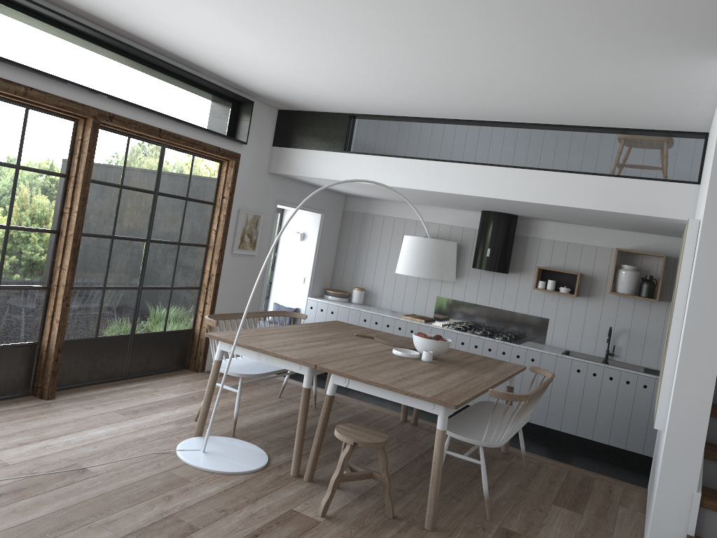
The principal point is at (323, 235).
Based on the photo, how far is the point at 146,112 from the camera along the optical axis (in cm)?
514

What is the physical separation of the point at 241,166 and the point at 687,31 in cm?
424

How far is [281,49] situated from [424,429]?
349 cm

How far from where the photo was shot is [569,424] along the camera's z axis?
633cm

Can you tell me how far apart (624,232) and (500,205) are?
5.39 ft

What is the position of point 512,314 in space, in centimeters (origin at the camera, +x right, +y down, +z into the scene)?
(223, 92, 724)

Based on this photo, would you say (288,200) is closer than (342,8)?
No

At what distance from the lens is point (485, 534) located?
3645 millimetres

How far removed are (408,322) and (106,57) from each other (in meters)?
4.35

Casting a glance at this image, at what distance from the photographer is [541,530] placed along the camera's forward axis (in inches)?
151

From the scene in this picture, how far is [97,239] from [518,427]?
141 inches

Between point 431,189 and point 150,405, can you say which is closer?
point 150,405

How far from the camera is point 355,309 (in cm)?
760

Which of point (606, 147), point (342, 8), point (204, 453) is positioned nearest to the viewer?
point (342, 8)

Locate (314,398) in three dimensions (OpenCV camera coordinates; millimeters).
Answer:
(-76, 1483, 5652)

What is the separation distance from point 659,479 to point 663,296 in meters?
3.78

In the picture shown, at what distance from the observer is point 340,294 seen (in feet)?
26.2

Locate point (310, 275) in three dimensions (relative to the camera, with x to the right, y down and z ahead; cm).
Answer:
(-16, 51, 795)

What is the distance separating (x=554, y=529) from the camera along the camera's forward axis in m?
3.87

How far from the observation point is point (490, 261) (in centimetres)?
700

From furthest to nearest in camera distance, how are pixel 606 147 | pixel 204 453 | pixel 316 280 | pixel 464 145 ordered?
pixel 316 280 → pixel 464 145 → pixel 606 147 → pixel 204 453

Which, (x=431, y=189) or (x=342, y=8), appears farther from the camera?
(x=431, y=189)

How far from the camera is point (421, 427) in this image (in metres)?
5.60
